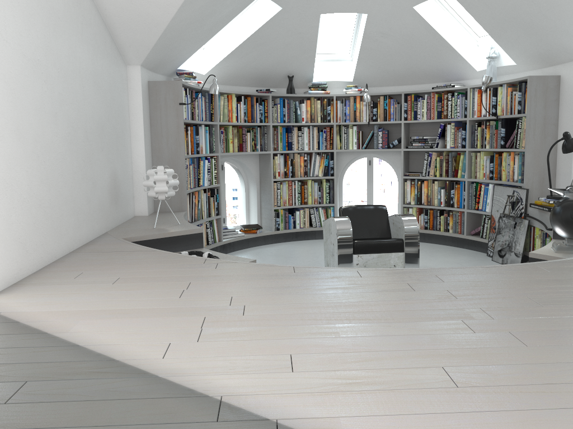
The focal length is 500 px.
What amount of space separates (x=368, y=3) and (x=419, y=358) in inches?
200

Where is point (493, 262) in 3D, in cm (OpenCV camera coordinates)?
(234, 72, 562)

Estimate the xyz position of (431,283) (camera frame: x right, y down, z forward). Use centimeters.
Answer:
(72, 42, 247)

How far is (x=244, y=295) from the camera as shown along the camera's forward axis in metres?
2.32

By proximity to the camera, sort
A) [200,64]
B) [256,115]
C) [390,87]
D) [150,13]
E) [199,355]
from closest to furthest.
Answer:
1. [199,355]
2. [150,13]
3. [200,64]
4. [256,115]
5. [390,87]

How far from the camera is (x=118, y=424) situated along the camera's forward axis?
127 centimetres

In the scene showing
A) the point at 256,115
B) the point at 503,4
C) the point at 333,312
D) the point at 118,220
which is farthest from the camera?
the point at 256,115

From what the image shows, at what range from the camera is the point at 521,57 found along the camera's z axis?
5.57 metres

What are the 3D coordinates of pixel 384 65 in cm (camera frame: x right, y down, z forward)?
(132, -183, 673)

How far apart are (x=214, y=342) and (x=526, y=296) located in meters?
1.42

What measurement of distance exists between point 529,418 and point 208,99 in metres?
5.29

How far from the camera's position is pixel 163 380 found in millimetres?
1505

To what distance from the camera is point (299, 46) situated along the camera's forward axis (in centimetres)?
638

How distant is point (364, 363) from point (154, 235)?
2.71 m

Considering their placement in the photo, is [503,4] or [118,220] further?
[503,4]

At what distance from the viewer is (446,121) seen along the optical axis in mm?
6519

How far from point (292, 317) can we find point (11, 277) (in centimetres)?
156

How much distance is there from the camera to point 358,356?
1.65 metres

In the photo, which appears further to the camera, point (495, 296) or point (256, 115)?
point (256, 115)

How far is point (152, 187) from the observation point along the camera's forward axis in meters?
4.23

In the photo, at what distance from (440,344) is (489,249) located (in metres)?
4.56

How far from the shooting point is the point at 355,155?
734 cm

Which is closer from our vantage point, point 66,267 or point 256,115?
point 66,267
